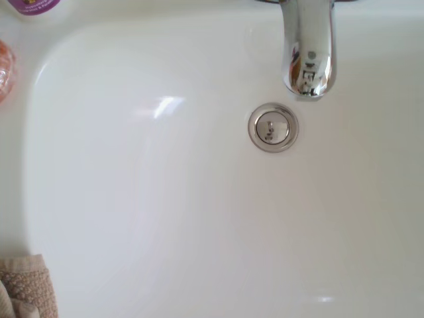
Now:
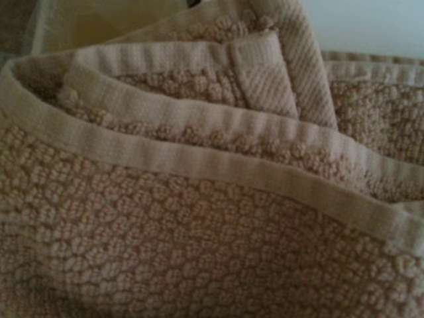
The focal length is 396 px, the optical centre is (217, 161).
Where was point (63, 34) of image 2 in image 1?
out of view
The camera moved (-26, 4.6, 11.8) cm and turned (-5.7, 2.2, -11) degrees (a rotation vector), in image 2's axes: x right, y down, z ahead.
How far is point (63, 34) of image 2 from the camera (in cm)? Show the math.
In image 1: out of view, so can't triangulate
Depth ≈ 61.8 cm
